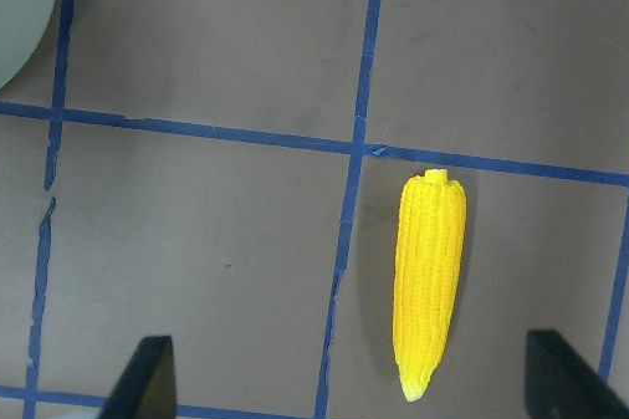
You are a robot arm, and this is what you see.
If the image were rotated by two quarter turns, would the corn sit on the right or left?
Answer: left
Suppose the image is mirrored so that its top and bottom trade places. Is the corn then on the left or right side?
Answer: right
